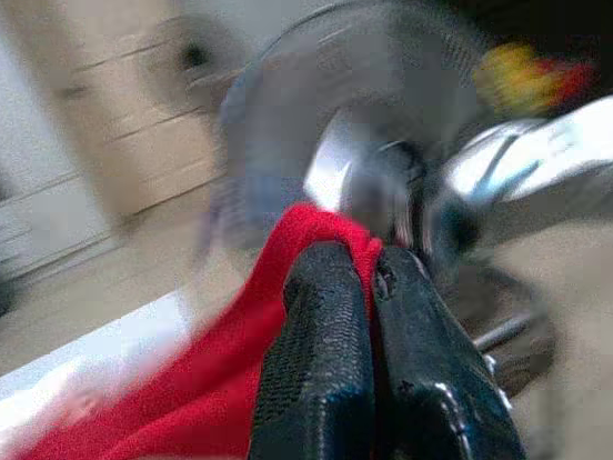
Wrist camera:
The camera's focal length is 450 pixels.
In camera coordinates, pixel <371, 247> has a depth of 3.4 in.
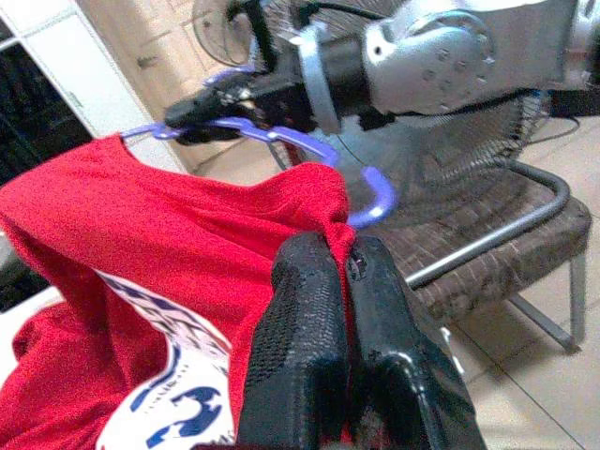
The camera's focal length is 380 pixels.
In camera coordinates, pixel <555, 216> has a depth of 26.3 in.
